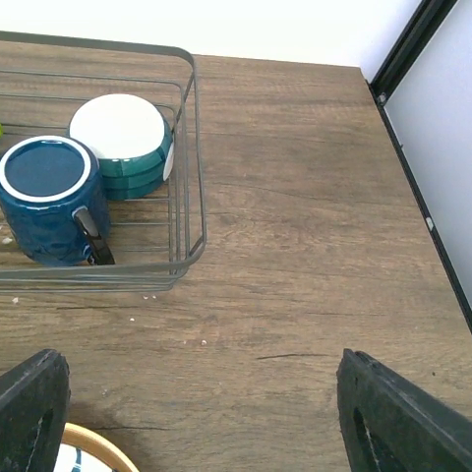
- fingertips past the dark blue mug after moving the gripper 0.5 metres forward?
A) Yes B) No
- A
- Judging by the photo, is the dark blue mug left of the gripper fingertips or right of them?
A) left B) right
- A
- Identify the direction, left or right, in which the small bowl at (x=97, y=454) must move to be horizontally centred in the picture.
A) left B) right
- B
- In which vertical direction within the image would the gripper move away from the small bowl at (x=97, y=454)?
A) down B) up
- B
